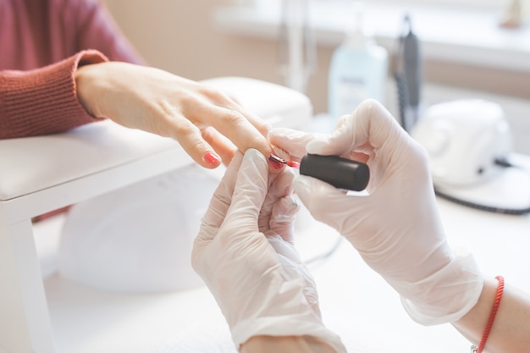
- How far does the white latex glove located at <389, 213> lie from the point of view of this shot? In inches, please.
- 23.3 inches
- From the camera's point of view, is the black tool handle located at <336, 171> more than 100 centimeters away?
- No
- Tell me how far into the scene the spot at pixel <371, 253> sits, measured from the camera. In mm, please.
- 611 millimeters
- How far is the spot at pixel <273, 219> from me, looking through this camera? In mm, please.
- 655 millimeters
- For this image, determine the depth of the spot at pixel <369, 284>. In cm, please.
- 76.6 centimeters
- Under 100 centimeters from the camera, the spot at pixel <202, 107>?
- Yes
